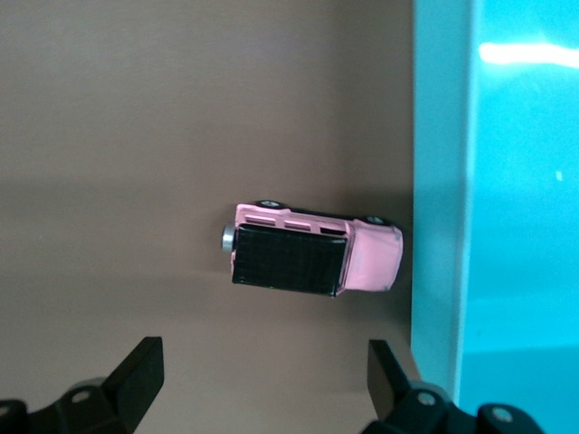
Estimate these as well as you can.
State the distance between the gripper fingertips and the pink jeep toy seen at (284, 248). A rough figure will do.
8 centimetres
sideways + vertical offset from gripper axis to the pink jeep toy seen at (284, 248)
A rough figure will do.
right 1 centimetre / up 3 centimetres
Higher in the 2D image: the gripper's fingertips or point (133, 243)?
point (133, 243)
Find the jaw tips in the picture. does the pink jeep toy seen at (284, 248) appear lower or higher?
higher
